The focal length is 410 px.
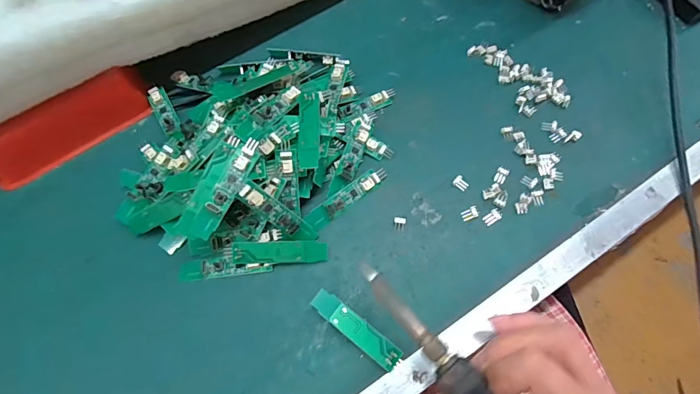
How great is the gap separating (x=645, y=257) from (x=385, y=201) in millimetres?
1000

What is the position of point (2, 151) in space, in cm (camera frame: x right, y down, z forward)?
(-24.9, -3.3, 29.2)

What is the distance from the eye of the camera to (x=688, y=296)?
95.8 centimetres

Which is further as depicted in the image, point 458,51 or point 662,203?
point 458,51

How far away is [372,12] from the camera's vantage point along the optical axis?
36.3 centimetres

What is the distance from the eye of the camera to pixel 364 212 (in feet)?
0.957

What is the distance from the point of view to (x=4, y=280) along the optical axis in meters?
0.292

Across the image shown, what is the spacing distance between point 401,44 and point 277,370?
272mm

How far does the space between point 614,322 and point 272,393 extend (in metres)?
0.990

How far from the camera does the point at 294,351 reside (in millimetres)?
257

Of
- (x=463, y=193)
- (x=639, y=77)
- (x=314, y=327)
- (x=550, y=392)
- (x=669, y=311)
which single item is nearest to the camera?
(x=550, y=392)

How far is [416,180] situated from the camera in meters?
0.300

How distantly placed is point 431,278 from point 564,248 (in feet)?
0.308

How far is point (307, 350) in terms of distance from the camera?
257mm

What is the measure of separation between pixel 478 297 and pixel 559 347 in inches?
2.72

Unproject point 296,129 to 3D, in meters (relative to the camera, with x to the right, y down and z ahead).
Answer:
(-0.037, -0.046, 0.280)

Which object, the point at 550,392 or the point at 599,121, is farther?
the point at 599,121

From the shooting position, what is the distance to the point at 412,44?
351 mm

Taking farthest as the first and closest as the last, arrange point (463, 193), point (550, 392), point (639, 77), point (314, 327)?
point (639, 77)
point (463, 193)
point (314, 327)
point (550, 392)

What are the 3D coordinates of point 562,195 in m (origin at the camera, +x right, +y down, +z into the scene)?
(0.151, -0.001, 0.291)

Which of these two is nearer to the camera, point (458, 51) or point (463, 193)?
point (463, 193)

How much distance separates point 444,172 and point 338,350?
14.5 centimetres

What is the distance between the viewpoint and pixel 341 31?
1.159 feet
